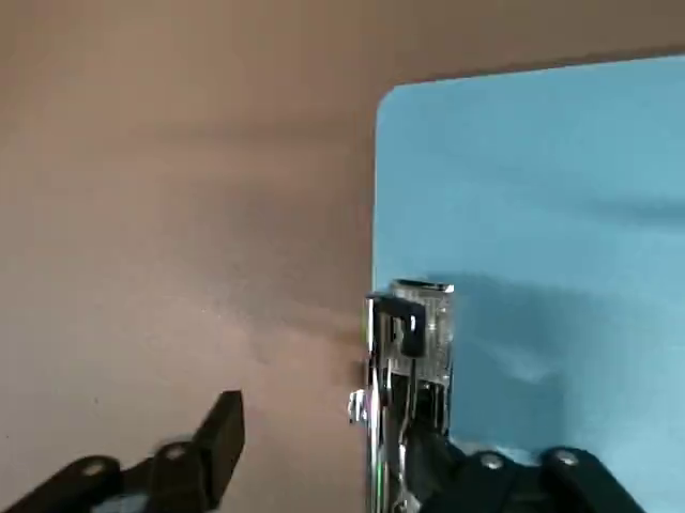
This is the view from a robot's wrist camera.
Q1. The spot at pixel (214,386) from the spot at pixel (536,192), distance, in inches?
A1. 6.8 in

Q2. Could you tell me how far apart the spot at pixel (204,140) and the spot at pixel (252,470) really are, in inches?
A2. 6.5 in

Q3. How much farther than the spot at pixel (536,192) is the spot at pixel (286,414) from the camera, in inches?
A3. 2.4 in

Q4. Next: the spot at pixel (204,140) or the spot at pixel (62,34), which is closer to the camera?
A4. the spot at pixel (204,140)

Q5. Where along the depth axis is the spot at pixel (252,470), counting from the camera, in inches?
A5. 8.2 in

